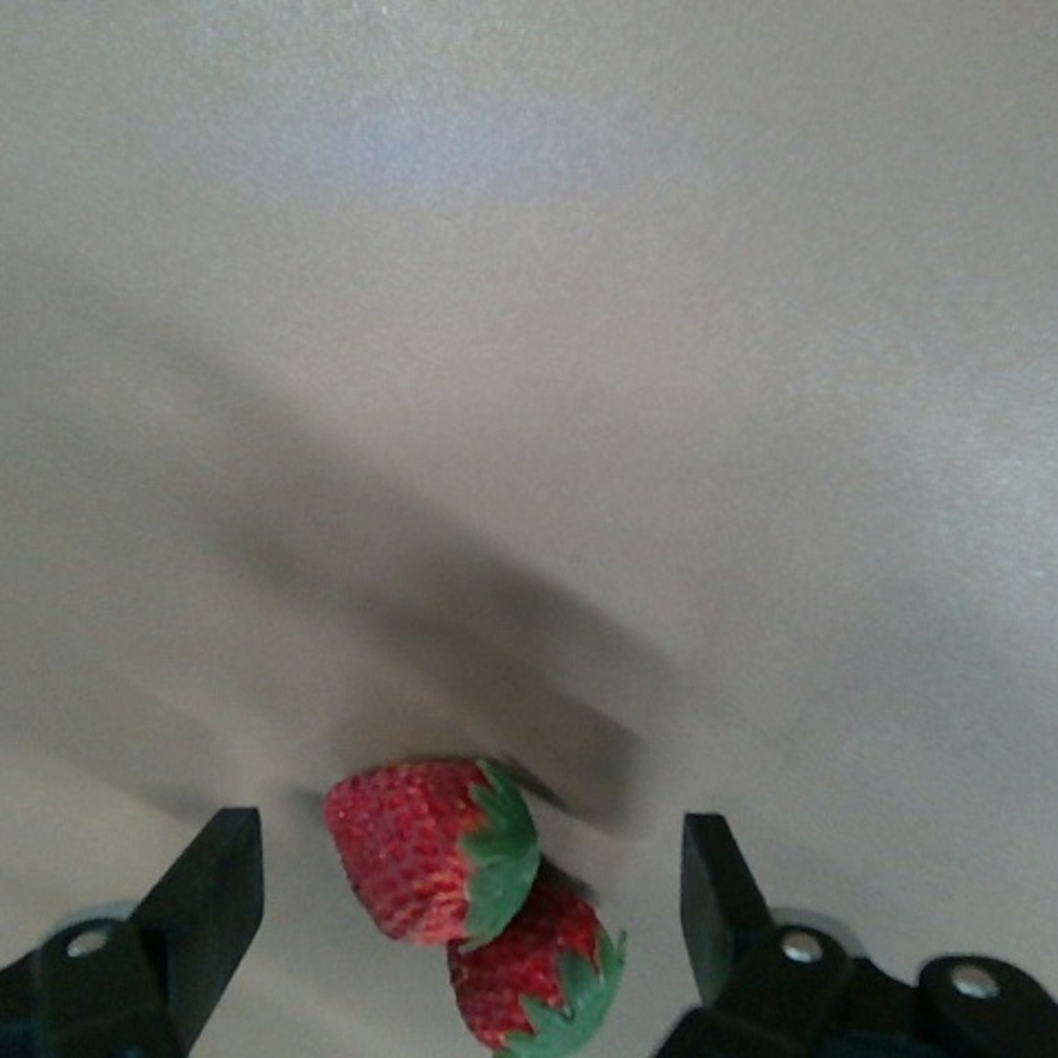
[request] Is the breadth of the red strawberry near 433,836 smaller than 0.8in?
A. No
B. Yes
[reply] A.
